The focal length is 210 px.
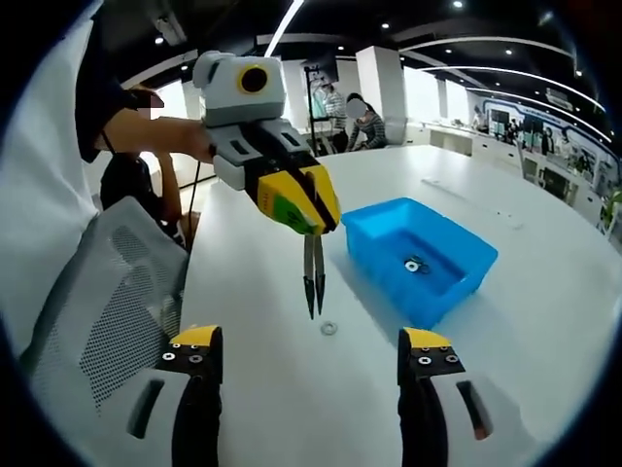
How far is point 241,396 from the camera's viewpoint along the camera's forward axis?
0.126 metres

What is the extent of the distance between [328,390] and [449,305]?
0.417 ft

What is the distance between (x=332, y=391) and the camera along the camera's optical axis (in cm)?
12.8

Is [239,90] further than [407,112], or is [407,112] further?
[407,112]

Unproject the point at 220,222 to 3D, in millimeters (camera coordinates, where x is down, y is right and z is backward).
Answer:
(-33, -199, -410)

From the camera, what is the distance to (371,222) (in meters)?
0.272

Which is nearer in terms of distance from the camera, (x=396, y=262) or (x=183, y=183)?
(x=396, y=262)

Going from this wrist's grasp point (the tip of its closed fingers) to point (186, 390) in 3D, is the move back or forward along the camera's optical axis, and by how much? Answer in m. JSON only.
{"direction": "back", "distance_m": 0.061}

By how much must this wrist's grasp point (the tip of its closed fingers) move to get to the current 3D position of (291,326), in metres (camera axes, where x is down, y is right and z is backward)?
(0.025, -0.025, -0.063)

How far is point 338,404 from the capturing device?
4.63 inches

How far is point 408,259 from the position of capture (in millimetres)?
241

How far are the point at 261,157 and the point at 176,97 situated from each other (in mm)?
4714

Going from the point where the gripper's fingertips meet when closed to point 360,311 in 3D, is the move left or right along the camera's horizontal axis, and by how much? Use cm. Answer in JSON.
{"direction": "right", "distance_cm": 4.4}

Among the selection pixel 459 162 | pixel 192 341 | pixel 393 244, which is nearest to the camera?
pixel 192 341

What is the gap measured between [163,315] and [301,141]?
267mm

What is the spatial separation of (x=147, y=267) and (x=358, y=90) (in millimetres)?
4887

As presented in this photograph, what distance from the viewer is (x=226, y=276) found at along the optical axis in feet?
0.857

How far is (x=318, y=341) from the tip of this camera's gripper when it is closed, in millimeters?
56

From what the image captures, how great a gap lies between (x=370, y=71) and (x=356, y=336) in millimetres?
4657

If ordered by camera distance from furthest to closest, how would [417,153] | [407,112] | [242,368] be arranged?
[407,112] > [417,153] > [242,368]

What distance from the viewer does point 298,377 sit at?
14.2 cm

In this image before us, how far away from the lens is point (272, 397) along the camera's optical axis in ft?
0.415

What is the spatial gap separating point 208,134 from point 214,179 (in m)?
4.305

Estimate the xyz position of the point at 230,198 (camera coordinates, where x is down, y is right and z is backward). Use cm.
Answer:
(-10.6, -22.3, -52.4)

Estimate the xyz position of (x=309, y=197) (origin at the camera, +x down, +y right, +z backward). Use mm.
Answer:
(-26, -2, -132)

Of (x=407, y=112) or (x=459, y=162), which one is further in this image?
(x=407, y=112)

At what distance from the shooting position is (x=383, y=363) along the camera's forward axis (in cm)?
14.2
